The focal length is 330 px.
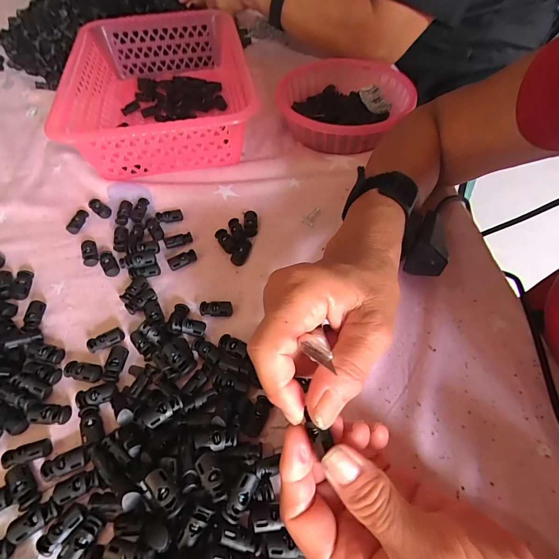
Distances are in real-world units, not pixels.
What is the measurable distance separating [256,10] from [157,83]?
0.779 feet

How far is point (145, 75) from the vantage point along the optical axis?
20.56 inches

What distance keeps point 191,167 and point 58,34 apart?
0.38 metres

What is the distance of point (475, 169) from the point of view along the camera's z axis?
0.32m

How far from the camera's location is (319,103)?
1.461 feet

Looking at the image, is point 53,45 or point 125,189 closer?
point 125,189

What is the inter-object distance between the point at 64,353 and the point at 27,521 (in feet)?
0.37

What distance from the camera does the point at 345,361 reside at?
17.0cm

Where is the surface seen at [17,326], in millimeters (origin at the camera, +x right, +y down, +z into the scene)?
(-227, 41, 285)

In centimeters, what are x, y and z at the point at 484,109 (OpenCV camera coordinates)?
(17.3, -14.3, 27.8)

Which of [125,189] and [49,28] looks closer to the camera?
[125,189]

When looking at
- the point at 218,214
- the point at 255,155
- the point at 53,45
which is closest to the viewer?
the point at 218,214

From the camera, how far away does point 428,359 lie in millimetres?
262

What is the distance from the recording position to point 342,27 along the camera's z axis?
1.597 feet

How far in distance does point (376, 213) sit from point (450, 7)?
0.41 m

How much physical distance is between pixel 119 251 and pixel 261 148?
0.697 ft

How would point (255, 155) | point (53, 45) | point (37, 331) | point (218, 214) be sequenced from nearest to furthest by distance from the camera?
1. point (37, 331)
2. point (218, 214)
3. point (255, 155)
4. point (53, 45)

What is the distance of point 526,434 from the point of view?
231mm

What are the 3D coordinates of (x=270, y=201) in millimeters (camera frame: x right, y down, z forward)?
(-10, -85, 361)

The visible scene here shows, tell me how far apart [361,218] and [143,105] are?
39.8 centimetres

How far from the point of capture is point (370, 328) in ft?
0.59

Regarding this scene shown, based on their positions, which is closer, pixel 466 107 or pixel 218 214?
pixel 466 107

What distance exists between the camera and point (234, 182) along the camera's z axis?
384mm
